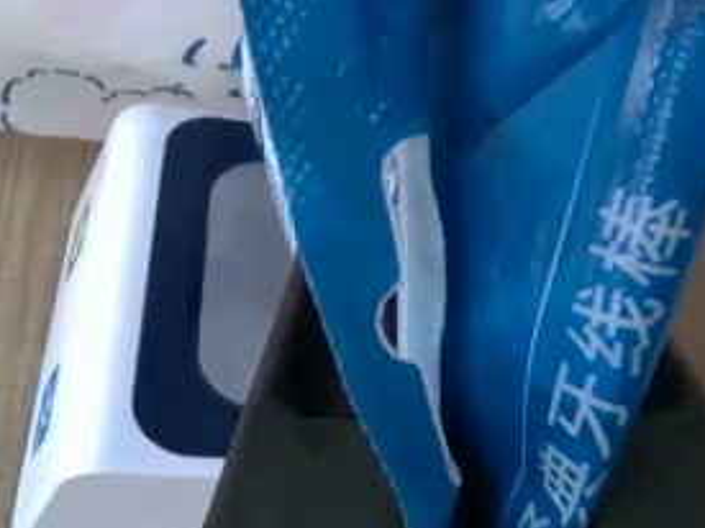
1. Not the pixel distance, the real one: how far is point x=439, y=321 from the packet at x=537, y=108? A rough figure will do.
roughly 2 cm
